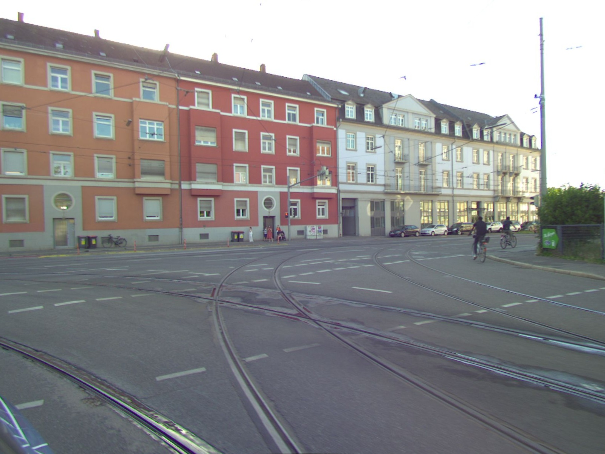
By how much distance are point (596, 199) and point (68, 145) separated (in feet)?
113

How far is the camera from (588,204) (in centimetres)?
1396

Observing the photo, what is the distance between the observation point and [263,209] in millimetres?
38997

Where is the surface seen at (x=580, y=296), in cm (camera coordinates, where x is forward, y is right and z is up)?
(682, 508, -122)

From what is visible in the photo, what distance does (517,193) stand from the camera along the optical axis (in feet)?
201

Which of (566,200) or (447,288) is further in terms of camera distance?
(566,200)

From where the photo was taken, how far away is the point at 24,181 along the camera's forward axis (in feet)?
94.9

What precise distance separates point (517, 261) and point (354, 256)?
601 centimetres

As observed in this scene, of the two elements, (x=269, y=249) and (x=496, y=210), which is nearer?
(x=269, y=249)

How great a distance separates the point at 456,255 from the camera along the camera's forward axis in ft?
51.6

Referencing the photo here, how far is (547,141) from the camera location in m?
18.4

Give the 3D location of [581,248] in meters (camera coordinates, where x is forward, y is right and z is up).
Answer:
(13.22, 9.89, -0.73)

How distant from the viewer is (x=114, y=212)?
3217cm

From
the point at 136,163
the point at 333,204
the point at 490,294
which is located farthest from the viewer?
the point at 333,204

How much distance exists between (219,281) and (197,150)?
27.4m

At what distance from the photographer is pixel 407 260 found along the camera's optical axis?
13754 millimetres

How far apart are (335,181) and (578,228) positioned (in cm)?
3059

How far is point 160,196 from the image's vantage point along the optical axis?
111 feet

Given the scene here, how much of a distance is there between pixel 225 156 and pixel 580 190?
29580 millimetres

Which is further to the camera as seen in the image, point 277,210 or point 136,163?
point 277,210

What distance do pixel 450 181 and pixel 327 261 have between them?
45551 mm

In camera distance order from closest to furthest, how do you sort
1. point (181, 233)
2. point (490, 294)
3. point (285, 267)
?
point (490, 294) → point (285, 267) → point (181, 233)

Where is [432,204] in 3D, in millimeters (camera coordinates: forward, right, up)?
(52121, 18064, 3045)
